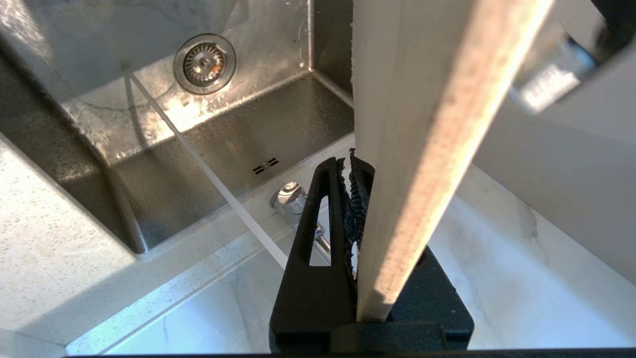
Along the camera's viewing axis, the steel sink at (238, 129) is 65.3 centimetres out.
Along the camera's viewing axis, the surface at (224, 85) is 63.9 centimetres out.
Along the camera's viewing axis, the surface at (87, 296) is 45.6 centimetres out.
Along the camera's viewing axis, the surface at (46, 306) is 42.0 centimetres out.
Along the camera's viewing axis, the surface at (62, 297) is 42.7 centimetres out.
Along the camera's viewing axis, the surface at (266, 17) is 59.2 centimetres out.
